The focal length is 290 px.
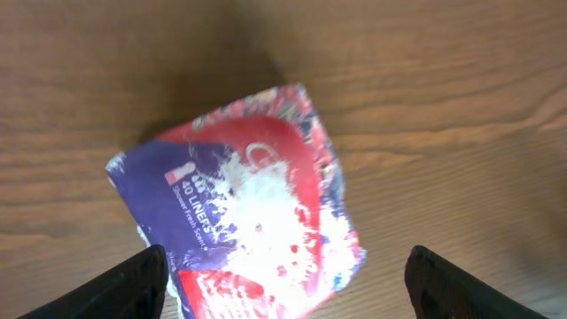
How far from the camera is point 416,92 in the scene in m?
0.257

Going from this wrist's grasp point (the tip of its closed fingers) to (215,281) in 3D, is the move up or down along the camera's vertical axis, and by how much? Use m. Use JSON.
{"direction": "down", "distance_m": 0.031}

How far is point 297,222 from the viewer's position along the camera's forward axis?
0.531 ft

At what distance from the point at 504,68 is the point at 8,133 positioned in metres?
0.415

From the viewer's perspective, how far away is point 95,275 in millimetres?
189

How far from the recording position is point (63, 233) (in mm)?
186

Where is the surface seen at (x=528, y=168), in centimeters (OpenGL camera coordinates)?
(24.2, -0.9, -28.4)

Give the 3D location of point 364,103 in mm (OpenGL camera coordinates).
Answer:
(67, 48, -244)

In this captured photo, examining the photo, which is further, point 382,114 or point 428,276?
point 382,114

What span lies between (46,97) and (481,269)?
376mm

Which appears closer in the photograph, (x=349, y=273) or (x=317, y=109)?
(x=349, y=273)

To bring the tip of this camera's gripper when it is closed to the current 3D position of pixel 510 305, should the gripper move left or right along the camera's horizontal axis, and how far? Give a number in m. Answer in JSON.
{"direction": "right", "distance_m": 0.047}

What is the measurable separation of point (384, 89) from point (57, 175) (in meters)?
0.255

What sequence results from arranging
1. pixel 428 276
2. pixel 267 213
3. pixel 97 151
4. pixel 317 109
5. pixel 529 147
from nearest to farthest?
1. pixel 428 276
2. pixel 267 213
3. pixel 97 151
4. pixel 317 109
5. pixel 529 147

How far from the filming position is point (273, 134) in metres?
0.165

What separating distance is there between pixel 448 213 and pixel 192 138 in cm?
23.0

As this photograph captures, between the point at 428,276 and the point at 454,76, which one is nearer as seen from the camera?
the point at 428,276

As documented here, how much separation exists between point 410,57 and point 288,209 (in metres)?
0.191

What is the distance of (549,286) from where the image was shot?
282 millimetres

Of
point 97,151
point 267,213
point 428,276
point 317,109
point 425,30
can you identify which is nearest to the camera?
point 428,276

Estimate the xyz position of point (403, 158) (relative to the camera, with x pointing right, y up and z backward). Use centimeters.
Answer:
(10.3, 0.2, -25.0)

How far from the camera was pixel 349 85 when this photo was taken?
24.1cm

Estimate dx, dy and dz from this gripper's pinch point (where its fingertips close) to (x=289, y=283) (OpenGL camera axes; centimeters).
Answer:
(0.3, -3.6, -6.7)

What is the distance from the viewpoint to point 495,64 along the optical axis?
0.923 feet

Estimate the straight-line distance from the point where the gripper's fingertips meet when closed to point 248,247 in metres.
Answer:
0.065

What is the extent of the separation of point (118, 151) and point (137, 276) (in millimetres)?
145

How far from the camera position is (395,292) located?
0.241 meters
